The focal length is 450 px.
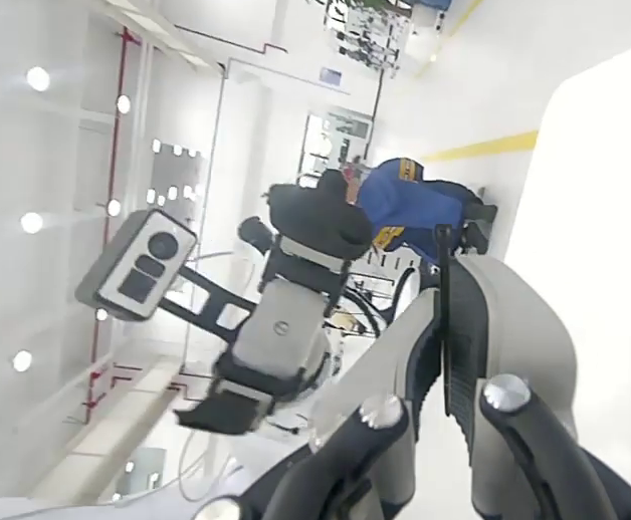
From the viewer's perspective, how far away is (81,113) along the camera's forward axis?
6759mm

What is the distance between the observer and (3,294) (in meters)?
5.95

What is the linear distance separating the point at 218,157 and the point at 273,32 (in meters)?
2.00

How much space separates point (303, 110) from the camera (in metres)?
7.28

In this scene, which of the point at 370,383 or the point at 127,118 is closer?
the point at 370,383

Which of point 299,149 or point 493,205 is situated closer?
point 493,205

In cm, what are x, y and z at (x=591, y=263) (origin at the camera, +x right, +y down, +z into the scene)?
(30.5, 0.3, 43.6)

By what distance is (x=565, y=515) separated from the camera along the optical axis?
5.7 centimetres

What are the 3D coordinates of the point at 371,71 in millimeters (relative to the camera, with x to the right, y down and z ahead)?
(903, -2761, 6778)

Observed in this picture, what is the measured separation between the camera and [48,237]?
6507 millimetres

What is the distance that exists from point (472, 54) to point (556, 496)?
14.093ft

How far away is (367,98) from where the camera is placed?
700.9cm

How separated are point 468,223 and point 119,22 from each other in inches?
256.57

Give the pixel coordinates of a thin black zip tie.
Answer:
[446, 308]

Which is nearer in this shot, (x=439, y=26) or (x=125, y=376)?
(x=439, y=26)

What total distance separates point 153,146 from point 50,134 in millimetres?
1568

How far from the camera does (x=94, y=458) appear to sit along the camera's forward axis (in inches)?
265.37

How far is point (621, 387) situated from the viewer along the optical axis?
34.5 centimetres
